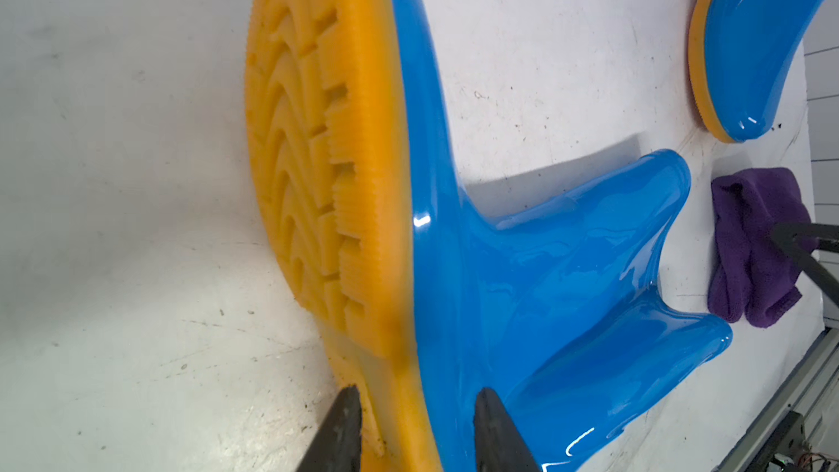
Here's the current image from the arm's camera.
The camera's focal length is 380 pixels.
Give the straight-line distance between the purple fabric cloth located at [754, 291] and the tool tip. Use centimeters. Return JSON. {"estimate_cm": 39}
